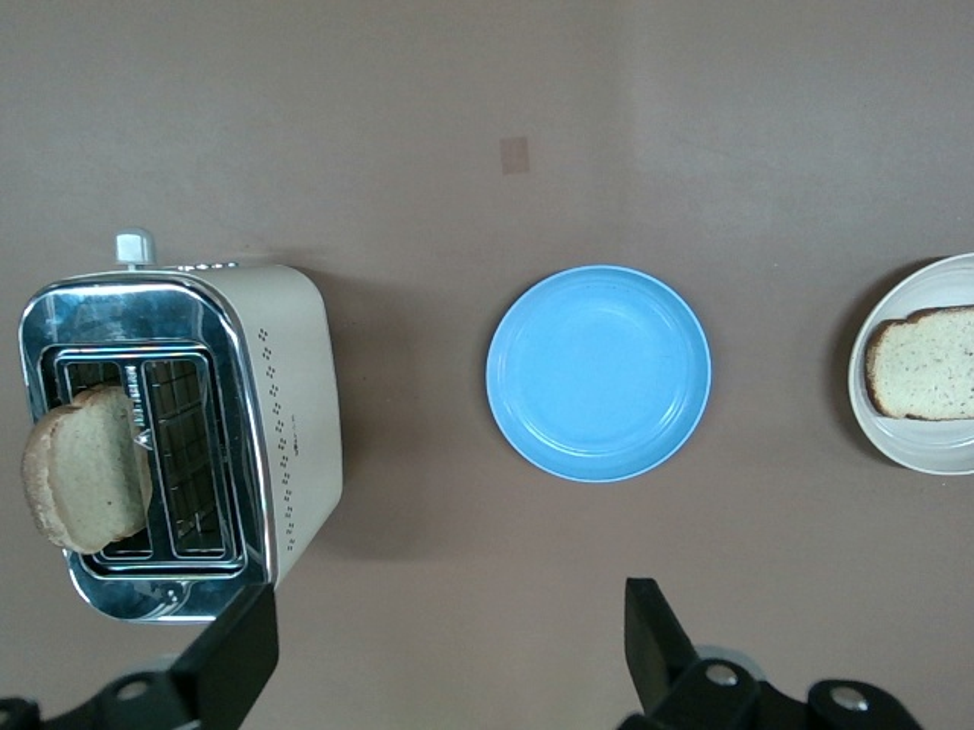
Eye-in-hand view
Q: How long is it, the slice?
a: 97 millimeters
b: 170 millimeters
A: a
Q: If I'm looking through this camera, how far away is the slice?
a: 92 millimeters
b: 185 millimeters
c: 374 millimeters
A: c
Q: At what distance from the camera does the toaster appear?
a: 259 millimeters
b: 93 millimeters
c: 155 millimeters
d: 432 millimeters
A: d
